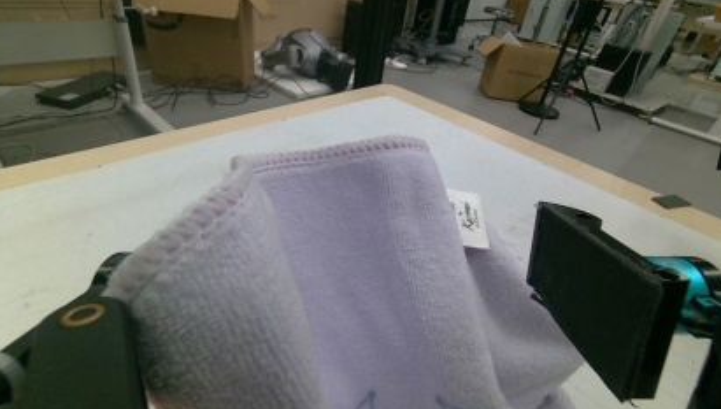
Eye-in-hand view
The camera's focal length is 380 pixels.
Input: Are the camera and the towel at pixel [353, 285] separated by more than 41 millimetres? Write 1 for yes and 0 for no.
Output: 1
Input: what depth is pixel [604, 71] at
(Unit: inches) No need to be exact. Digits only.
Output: 113
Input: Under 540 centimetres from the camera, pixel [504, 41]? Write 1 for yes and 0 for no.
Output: 1
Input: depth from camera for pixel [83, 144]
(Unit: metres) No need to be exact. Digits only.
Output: 1.56
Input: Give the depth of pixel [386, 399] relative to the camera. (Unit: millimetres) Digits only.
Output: 104
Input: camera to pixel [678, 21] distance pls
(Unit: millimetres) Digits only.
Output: 2822
